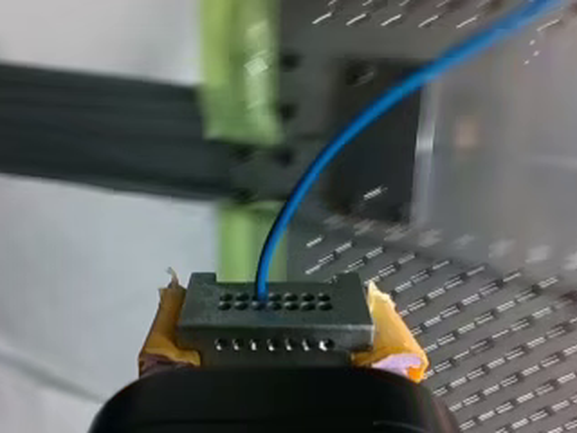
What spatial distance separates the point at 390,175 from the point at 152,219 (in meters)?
0.179

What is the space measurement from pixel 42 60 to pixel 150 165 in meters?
0.109

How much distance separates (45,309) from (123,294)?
0.290ft

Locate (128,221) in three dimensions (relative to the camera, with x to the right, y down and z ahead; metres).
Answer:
(-0.121, 0.003, 0.408)

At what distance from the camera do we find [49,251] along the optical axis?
17.48 inches

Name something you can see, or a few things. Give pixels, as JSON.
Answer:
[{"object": "black connector", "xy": [271, 309]}, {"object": "blue cable", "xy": [339, 139]}]

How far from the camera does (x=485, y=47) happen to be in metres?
0.299

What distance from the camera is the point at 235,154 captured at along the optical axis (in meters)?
0.363

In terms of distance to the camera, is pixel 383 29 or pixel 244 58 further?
pixel 244 58

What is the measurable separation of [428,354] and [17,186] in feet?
1.125

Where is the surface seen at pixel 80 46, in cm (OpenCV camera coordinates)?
(-14.5, -11.8, 37.7)

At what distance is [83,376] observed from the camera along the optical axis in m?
0.472

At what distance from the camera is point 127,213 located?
406mm

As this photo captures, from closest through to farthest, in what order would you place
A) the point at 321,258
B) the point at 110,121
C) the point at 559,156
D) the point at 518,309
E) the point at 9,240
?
the point at 559,156 < the point at 518,309 < the point at 321,258 < the point at 110,121 < the point at 9,240

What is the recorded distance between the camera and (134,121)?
383 millimetres

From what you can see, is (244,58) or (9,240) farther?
(9,240)

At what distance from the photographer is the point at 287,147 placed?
348 millimetres

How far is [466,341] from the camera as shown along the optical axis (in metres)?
0.347
